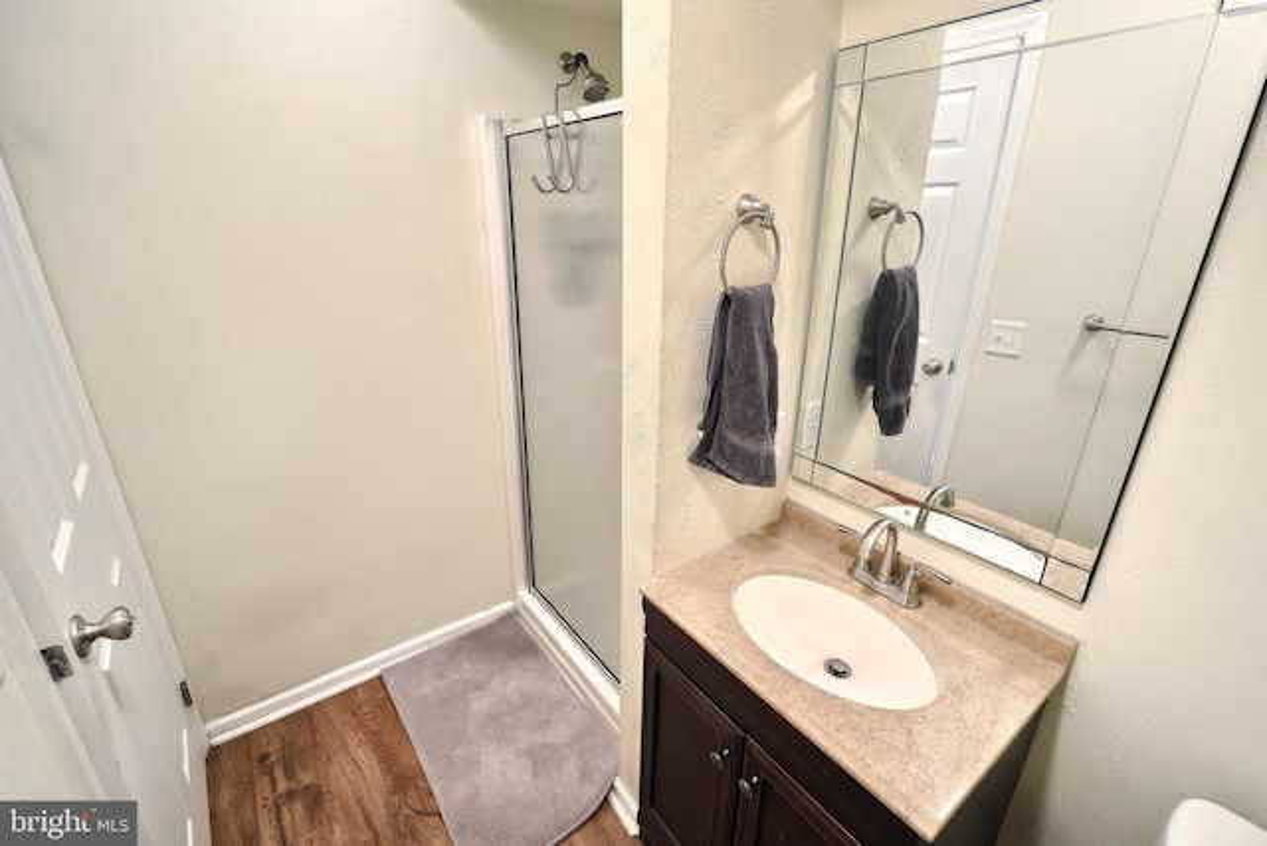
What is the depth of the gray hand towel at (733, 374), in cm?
103.1
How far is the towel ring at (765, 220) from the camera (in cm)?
99.9
